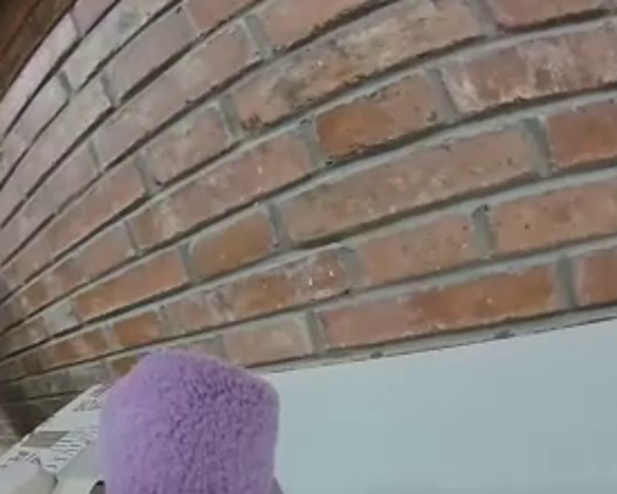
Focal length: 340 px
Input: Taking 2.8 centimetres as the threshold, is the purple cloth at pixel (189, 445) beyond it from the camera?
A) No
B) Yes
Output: B)
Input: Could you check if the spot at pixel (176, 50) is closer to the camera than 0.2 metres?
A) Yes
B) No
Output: B)
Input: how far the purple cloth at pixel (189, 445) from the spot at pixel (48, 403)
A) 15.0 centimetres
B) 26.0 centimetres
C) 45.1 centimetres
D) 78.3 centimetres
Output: D)
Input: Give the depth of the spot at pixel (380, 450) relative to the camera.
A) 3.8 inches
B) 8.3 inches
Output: B)
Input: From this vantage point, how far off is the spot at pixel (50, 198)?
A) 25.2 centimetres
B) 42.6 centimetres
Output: B)
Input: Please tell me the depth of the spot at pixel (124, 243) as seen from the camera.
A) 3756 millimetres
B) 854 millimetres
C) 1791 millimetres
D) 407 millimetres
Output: D)
